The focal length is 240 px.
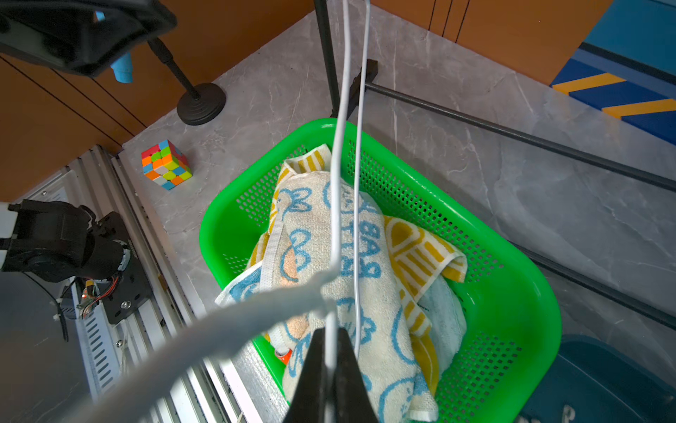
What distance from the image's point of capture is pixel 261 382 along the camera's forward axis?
0.321 metres

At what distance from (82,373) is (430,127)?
2.240ft

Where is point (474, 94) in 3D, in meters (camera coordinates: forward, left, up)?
(0.464, -0.282, 0.204)

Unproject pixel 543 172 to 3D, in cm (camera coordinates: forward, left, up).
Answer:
(38.2, -34.4, 5.1)

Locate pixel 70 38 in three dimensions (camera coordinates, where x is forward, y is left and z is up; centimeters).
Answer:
(11.2, 12.4, 7.4)

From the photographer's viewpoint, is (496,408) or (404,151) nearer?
(496,408)

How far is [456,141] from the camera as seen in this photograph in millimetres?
428

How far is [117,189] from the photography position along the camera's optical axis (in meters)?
0.501

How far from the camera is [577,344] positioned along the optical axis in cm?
24.4

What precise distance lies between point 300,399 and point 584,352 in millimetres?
349

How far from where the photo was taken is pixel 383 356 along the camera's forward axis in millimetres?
208

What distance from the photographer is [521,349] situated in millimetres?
228

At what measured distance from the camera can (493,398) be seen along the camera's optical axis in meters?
0.210

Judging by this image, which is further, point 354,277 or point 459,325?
point 459,325

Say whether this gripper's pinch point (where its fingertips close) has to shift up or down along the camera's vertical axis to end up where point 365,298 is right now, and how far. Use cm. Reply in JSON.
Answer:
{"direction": "down", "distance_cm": 2.6}

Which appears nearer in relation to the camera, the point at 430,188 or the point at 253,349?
the point at 430,188

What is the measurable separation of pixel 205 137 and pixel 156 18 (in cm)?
47.5

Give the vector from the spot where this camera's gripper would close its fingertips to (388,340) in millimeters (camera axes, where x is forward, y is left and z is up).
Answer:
(114, -50, -59)

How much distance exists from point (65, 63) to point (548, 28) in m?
0.614

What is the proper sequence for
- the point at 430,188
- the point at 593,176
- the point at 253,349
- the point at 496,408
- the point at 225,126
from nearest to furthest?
the point at 496,408 < the point at 430,188 < the point at 253,349 < the point at 593,176 < the point at 225,126

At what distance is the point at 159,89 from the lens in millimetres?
565

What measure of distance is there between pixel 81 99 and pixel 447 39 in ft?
2.631

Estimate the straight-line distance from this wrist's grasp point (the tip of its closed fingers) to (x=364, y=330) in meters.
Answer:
0.130

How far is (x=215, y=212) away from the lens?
326 millimetres

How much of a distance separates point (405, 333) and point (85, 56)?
10.94 inches

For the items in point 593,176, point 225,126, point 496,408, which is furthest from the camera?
point 225,126

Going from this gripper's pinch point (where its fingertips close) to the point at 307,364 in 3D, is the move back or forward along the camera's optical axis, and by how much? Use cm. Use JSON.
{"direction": "back", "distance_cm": 2.0}
